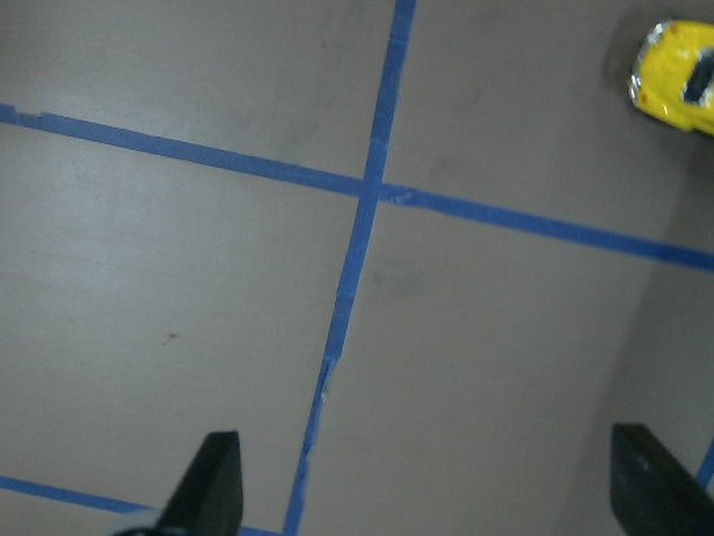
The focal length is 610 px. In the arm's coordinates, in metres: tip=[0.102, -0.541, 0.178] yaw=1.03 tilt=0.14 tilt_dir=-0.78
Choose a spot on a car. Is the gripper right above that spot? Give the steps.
Car: at (708, 82)
Where the gripper would land: (410, 251)
Offset right in the image ~ 0.136 m
Offset up in the image ~ 0.090 m
Image right, in the arm's axes = (cos(yaw), sin(yaw)) = (cos(1.03), sin(1.03)) = (0.515, 0.857)
Image up, in the arm's axes = (-sin(yaw), cos(yaw)) = (-0.857, 0.515)
Move = offset right * image right + offset up * image up = 0.136 * (0.515, 0.857) + 0.090 * (-0.857, 0.515) = (-0.007, 0.163) m
Target = tip + move = (0.102, -0.541) + (-0.007, 0.163) = (0.095, -0.378) m
Length of the move = sqrt((-0.007)**2 + 0.163**2) = 0.163 m
Lined up (within 0.02 m)? 0.163 >= 0.02, so no
